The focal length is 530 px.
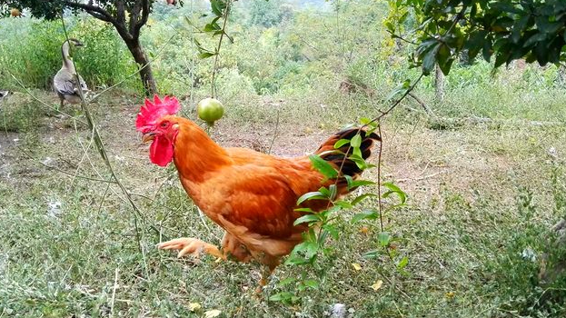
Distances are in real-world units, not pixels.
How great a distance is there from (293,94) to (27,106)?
3.57m

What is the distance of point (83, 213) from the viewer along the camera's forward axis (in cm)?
285

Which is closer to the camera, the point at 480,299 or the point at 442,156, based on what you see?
the point at 480,299

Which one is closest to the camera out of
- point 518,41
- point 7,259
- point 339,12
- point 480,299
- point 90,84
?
point 518,41

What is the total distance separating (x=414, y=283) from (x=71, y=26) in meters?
7.34

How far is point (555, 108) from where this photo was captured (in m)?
6.00

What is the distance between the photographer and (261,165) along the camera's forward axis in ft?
7.76

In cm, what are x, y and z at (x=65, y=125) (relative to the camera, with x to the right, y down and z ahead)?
(-231, -35, 568)

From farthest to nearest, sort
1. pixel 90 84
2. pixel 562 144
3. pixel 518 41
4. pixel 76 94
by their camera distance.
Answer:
1. pixel 90 84
2. pixel 76 94
3. pixel 562 144
4. pixel 518 41

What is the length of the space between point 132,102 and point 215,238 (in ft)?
15.9

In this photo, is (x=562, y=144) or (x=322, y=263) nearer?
(x=322, y=263)

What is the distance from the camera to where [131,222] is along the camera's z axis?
2.82 meters

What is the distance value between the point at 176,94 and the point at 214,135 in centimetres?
193

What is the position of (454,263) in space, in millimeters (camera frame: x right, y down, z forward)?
(728, 445, 2252)

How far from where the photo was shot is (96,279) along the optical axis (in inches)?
89.0

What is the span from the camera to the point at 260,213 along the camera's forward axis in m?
2.21

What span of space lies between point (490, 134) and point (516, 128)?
27 cm

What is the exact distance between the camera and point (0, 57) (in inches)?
307

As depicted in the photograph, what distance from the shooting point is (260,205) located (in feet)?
7.26

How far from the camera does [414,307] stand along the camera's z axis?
1949 mm

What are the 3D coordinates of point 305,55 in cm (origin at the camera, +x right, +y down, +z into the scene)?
(50, -225, 1161)

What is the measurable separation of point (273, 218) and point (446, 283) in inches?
31.1

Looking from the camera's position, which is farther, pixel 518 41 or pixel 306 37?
pixel 306 37
